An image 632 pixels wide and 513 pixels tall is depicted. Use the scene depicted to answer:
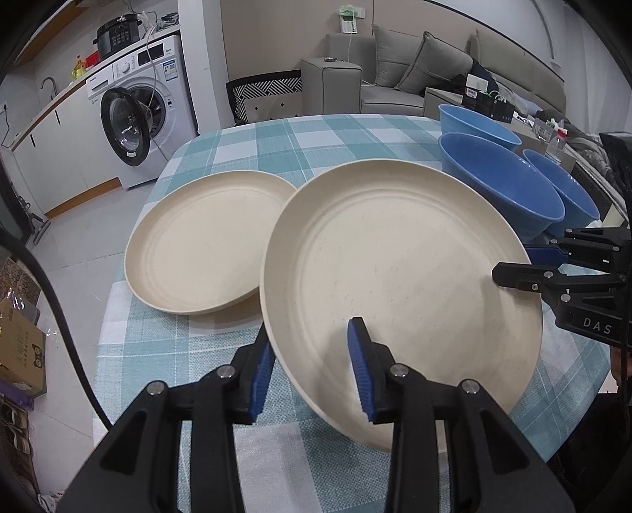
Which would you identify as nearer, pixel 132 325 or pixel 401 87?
pixel 132 325

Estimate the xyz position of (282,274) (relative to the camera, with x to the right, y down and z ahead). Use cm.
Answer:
(-1.8, 0.7, 14.0)

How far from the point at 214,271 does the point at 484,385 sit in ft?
0.775

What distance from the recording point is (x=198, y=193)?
0.273 meters

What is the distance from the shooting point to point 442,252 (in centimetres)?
16.4

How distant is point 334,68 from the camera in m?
0.780

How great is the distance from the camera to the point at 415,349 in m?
0.129

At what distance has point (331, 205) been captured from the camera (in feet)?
0.569

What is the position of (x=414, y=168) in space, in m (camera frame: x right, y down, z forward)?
(0.082, -0.077, 0.176)

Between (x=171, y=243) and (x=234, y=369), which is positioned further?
(x=171, y=243)

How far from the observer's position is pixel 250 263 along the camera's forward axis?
21.8 centimetres

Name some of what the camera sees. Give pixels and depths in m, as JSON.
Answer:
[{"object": "large cream round plate", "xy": [395, 268], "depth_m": 0.157}, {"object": "teal checked tablecloth", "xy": [316, 138], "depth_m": 0.400}, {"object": "grey sofa", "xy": [415, 75], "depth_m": 1.014}]

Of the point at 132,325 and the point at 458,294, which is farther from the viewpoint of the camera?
the point at 132,325

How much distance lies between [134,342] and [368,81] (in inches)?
71.34

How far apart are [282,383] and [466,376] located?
0.123 metres

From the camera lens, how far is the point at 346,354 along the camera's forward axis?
12.8cm

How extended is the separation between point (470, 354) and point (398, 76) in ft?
5.434

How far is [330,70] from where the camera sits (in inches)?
30.79
